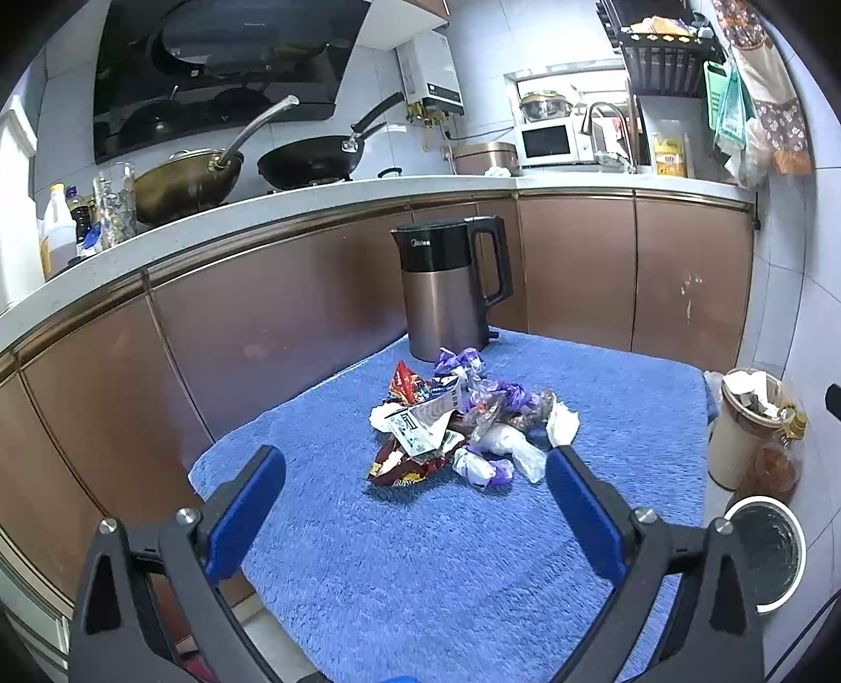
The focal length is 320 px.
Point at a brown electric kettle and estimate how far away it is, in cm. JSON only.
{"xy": [452, 295], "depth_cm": 53.5}
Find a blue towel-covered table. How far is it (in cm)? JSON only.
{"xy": [421, 568], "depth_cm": 23.2}
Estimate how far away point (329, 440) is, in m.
0.420
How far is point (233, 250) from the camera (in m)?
0.419
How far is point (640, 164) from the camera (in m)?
1.055
